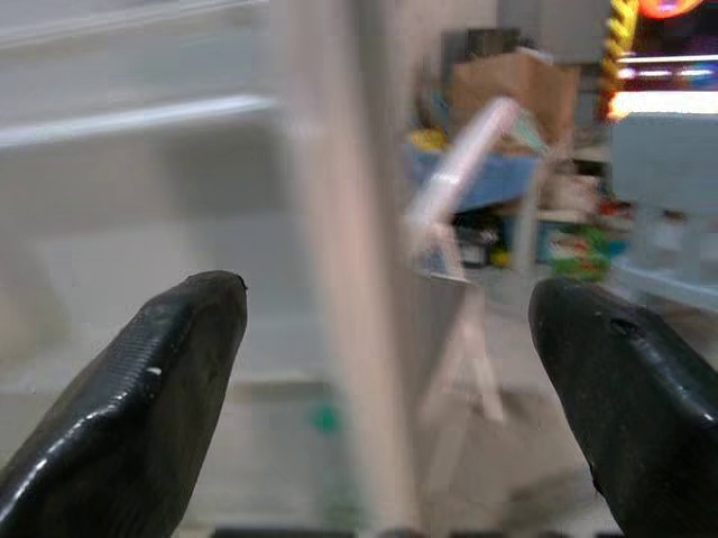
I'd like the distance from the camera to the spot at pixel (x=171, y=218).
37.5 centimeters.
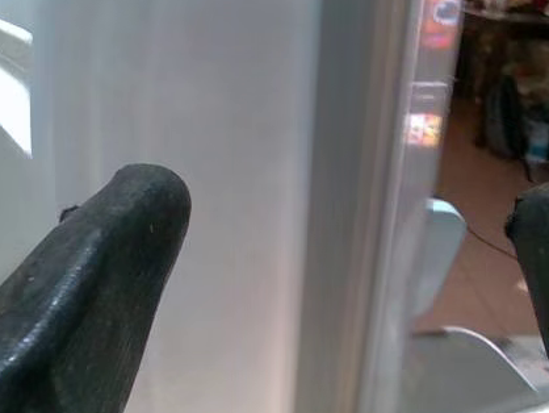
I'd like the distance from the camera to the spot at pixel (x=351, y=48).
14.5 centimeters.
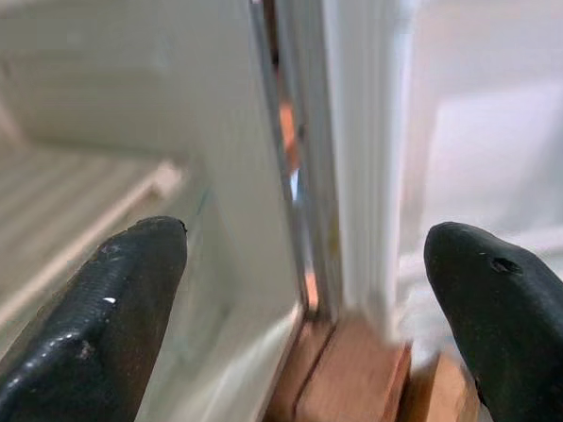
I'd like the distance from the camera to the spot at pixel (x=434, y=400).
56.8 centimeters.
